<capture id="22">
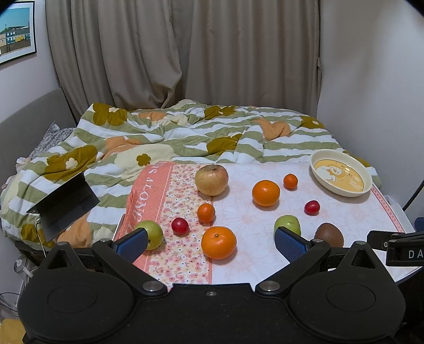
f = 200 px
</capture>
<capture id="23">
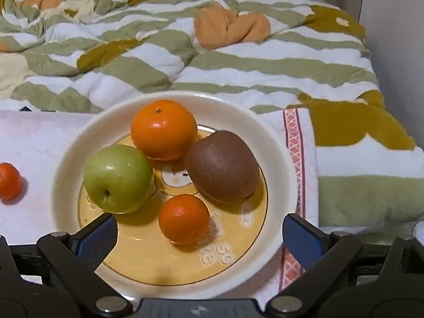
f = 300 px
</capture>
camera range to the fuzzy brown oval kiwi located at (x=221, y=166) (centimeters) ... 22.9
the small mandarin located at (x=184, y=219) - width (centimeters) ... 3.7
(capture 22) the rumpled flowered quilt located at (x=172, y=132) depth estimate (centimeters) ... 106.7
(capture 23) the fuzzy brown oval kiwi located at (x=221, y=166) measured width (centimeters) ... 5.2
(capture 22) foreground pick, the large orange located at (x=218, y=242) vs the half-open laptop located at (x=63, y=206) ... large orange
